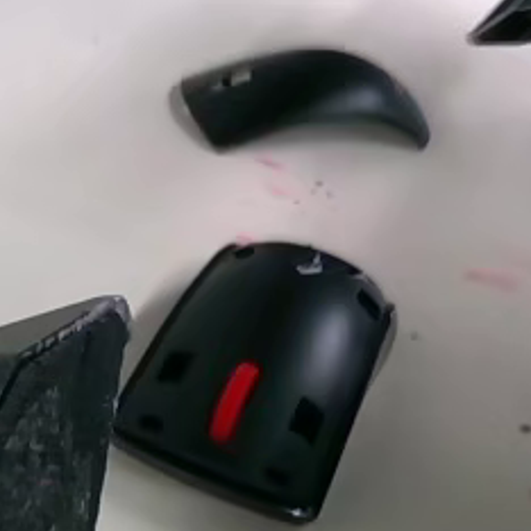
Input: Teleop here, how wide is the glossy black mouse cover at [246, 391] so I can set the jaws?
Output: 5.5 cm.
